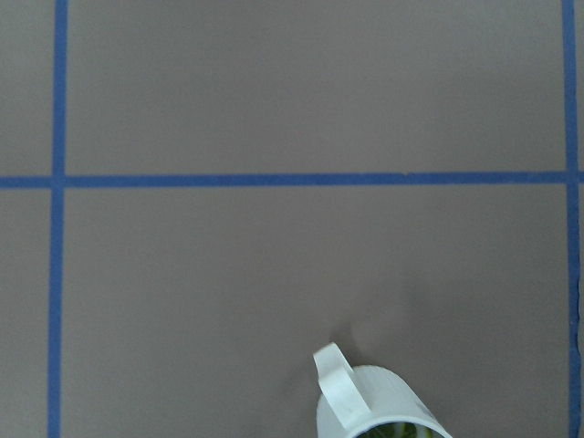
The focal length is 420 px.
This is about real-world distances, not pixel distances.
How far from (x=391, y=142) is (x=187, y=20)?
0.19m

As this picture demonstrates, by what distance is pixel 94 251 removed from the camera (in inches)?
12.83

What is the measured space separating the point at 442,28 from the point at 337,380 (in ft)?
0.91

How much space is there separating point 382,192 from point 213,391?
201 millimetres

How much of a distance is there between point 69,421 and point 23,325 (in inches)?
3.21

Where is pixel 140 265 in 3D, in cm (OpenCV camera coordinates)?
(-11.7, 3.4, 32.6)

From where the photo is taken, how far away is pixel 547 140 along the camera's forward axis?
1.097 ft

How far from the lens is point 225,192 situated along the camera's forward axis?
1.078 ft

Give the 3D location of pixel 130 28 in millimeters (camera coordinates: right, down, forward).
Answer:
(-127, -150, 330)

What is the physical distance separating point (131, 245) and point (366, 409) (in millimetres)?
206

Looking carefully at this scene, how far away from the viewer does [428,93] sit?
0.33 meters

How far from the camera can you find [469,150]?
1.092 feet

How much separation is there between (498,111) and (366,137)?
0.11 m

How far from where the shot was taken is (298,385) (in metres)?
0.33

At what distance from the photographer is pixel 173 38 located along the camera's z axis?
330 mm

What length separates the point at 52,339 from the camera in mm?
324

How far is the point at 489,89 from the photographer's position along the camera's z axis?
0.33 m

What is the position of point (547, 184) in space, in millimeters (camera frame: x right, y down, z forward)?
(200, -29, 334)
